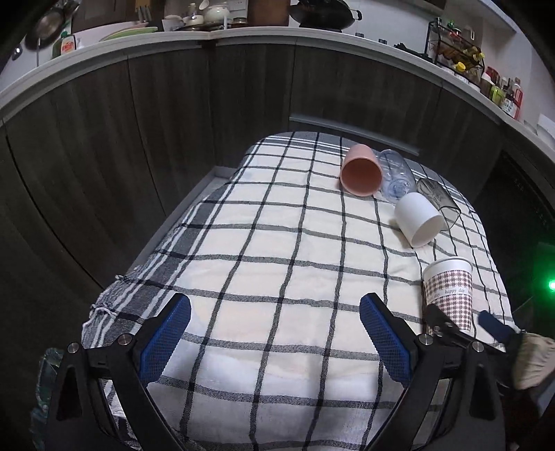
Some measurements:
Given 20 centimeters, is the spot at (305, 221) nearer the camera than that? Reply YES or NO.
NO

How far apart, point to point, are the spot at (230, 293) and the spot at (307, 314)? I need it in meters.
0.082 meters or so.

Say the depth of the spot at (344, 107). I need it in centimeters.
Looks like 71.5 centimeters.

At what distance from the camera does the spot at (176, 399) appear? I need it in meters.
Depth: 0.130 meters.

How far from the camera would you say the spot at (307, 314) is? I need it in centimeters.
20.4 centimeters, roughly.

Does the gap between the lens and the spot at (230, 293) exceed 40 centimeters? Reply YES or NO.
NO

